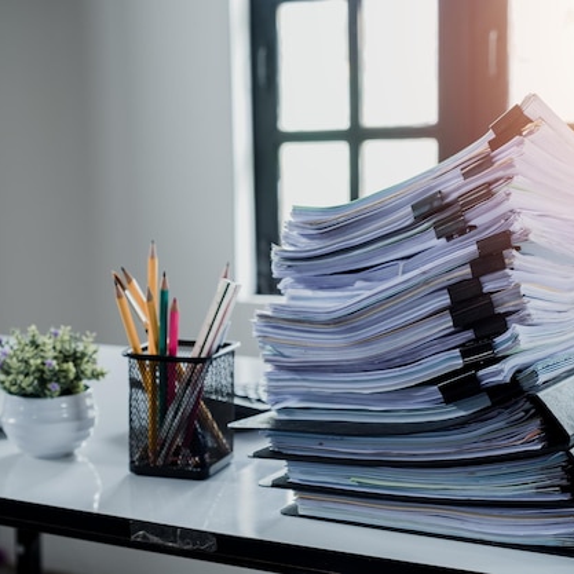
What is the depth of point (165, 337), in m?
0.953
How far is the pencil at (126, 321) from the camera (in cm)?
98.6
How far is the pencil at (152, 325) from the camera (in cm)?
96.5
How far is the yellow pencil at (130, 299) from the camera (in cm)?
102.4
